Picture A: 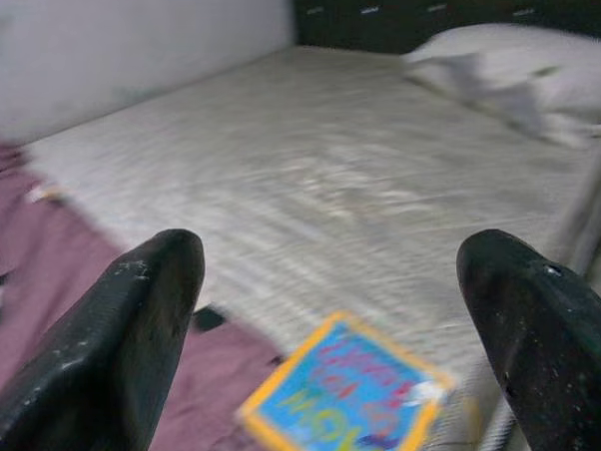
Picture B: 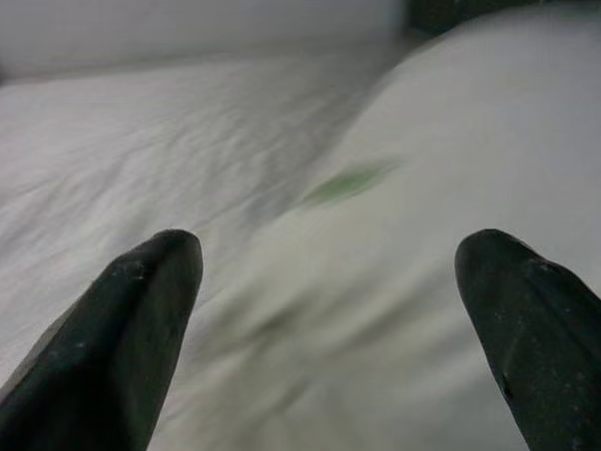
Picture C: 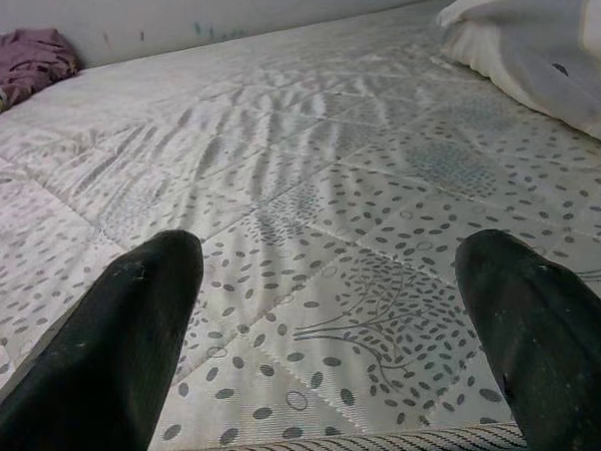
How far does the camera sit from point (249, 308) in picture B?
200 mm.

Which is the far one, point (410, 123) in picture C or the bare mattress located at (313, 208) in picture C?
Point (410, 123) in picture C.

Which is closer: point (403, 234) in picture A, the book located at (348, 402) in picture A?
The book located at (348, 402) in picture A.

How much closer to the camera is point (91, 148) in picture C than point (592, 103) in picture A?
260 mm.

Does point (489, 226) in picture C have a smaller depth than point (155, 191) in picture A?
Yep.

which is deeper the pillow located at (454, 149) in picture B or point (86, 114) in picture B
Point (86, 114) in picture B.

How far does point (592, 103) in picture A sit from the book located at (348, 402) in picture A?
834 mm.

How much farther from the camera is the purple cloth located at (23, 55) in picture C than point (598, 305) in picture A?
1121 mm.

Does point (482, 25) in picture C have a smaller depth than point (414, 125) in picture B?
Nope.

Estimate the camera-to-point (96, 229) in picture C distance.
363 mm.

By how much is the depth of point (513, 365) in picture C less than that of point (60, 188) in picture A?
835 mm.

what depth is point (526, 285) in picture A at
71 mm.

